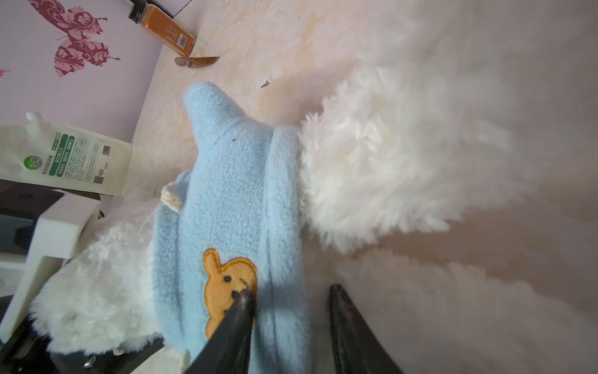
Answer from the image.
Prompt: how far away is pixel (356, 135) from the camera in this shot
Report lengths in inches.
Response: 2.6

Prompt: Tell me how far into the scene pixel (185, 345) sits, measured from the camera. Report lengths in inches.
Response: 4.2

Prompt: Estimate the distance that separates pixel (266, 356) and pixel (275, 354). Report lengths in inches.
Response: 0.2

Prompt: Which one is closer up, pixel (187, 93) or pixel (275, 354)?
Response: pixel (275, 354)

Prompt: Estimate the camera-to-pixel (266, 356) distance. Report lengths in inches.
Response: 3.3

